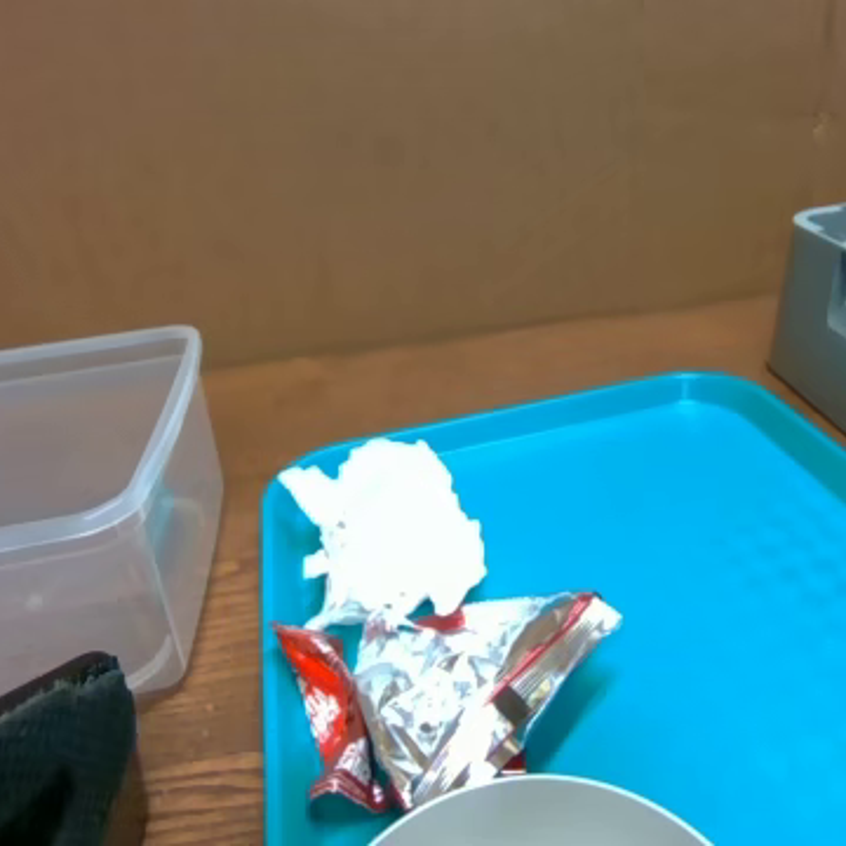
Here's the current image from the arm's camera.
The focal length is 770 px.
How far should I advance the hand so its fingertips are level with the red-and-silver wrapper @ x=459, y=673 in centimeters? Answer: roughly 13.9 centimeters
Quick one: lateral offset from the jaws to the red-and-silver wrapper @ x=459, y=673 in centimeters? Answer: 1.3 centimeters to the left
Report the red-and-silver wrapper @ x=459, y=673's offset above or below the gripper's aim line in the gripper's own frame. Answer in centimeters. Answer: 13.0 centimeters down
